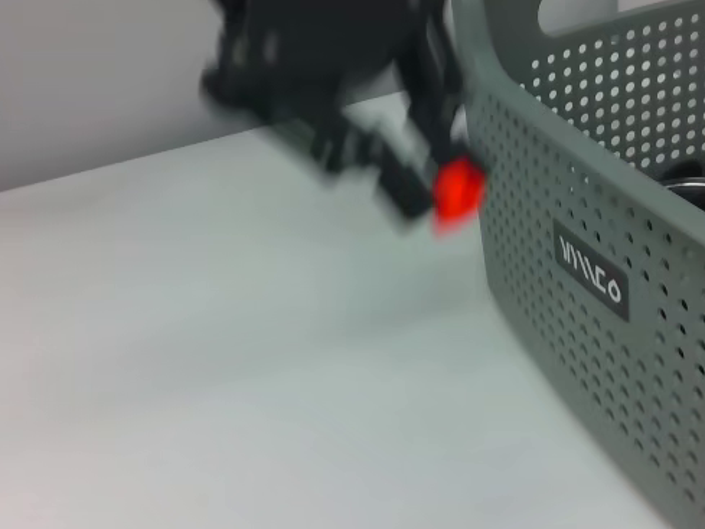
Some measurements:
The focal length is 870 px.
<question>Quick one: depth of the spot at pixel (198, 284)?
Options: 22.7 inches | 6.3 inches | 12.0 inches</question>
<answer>22.7 inches</answer>
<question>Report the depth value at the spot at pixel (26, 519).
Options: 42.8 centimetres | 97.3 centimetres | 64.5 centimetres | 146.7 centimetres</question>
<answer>42.8 centimetres</answer>
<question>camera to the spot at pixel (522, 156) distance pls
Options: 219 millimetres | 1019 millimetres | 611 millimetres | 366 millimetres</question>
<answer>366 millimetres</answer>
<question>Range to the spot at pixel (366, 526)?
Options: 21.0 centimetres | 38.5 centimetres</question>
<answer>38.5 centimetres</answer>
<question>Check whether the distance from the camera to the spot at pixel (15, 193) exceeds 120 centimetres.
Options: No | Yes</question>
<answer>No</answer>
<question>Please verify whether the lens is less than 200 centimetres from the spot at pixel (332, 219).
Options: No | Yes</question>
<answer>Yes</answer>
